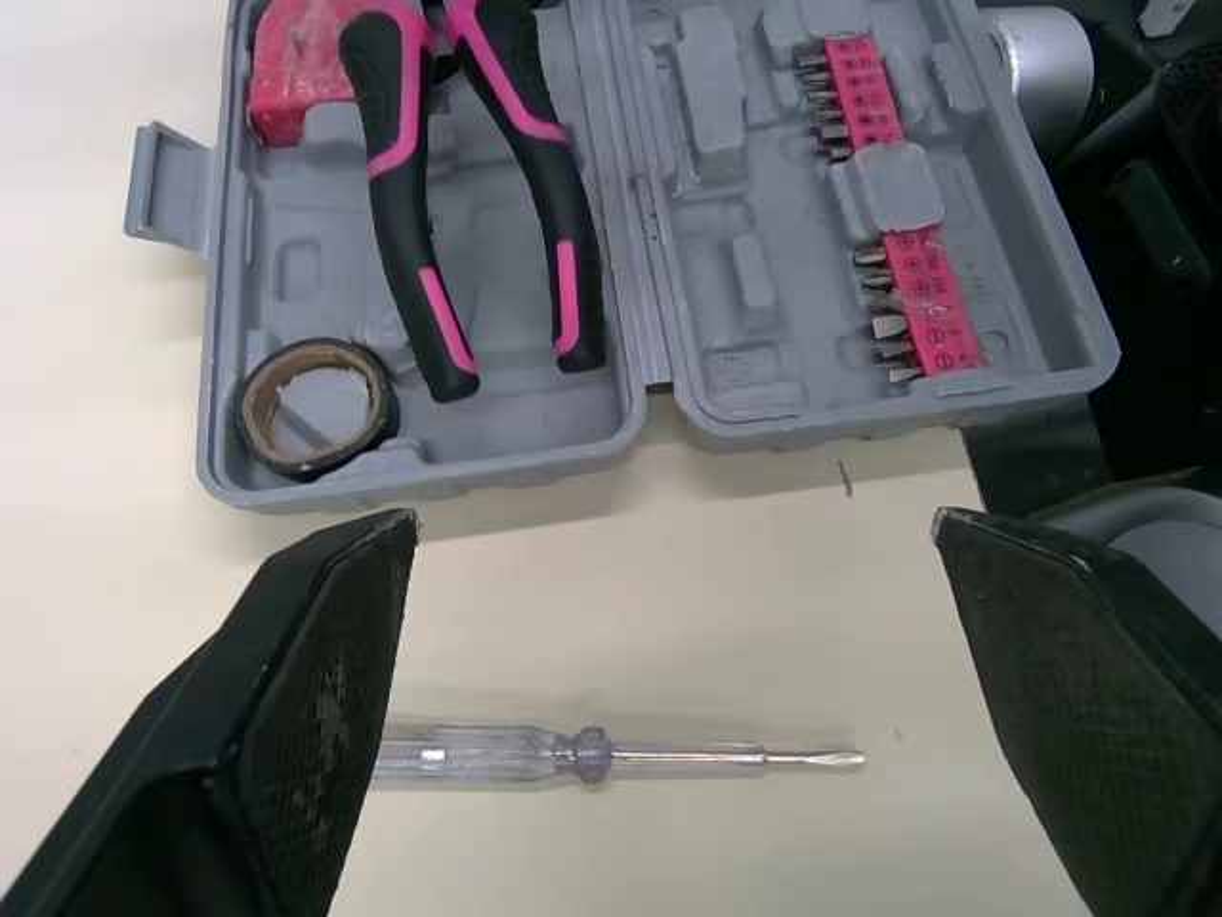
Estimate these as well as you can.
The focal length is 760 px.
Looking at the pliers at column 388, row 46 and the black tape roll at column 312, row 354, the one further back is the black tape roll.
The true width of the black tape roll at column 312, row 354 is 4 centimeters.
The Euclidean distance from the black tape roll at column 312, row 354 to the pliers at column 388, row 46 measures 8 centimeters.
